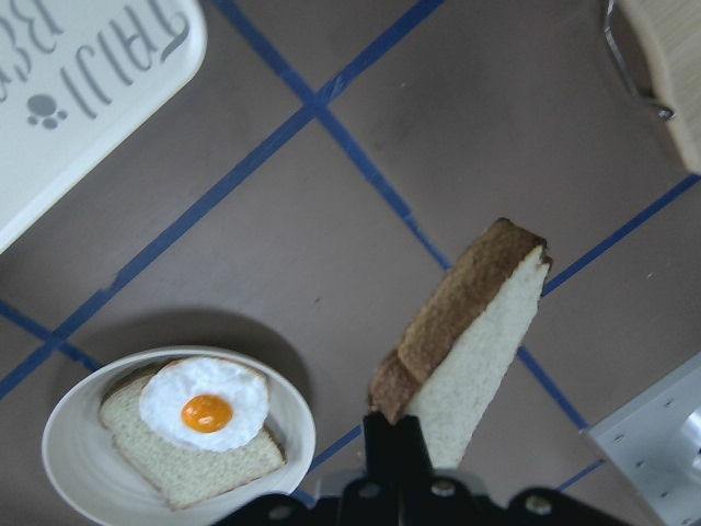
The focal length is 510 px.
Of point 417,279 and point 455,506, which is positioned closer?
point 455,506

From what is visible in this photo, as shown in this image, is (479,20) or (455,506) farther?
(479,20)

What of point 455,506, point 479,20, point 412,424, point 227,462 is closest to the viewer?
point 455,506

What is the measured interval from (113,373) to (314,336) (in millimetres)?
147

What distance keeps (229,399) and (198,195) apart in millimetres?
153

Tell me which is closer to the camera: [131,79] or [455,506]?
[455,506]

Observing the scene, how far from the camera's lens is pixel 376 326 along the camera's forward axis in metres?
0.401

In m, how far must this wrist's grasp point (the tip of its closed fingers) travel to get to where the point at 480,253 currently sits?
0.070

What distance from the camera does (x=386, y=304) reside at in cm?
39.3

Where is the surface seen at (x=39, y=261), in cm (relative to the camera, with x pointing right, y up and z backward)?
(-20.2, 0.1, -32.9)

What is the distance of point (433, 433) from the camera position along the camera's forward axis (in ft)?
0.530

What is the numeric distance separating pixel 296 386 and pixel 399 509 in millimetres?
318

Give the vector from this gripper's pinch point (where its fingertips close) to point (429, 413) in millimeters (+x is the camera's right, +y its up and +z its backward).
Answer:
(12, 11, 3)

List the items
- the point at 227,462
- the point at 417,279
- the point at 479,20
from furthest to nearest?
the point at 227,462
the point at 417,279
the point at 479,20

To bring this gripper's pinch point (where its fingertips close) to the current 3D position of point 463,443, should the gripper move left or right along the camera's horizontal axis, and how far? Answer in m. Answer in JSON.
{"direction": "right", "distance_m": 0.028}

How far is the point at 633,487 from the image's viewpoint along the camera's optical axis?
1.720 feet

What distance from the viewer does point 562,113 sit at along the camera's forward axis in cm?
34.4

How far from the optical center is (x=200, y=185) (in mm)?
323

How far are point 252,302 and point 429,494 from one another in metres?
0.277

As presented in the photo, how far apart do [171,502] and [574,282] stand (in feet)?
1.256

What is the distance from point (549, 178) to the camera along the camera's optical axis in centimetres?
36.6

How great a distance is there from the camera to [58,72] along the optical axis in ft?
0.906

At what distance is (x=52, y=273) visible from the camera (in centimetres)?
33.4

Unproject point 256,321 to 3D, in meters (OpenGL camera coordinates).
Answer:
(-0.071, -0.044, -0.380)

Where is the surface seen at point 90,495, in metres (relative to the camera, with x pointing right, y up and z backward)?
(-0.202, -0.179, -0.390)

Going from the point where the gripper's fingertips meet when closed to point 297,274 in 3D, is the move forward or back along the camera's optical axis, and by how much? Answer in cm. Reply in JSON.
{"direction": "forward", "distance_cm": 20.7}

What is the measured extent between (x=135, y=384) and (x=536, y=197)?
320 mm
